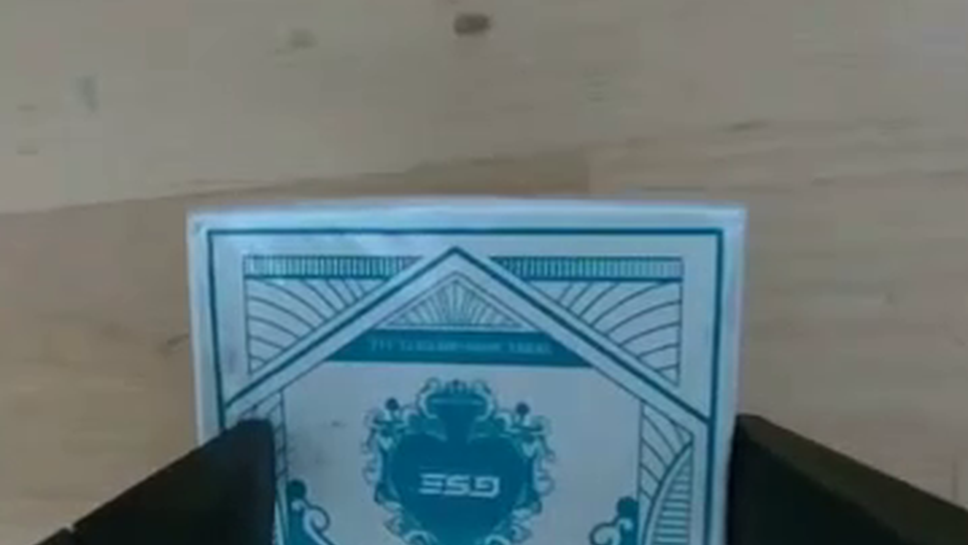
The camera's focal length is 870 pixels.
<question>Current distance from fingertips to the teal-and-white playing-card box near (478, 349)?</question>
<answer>Looks like 1.9 centimeters.</answer>
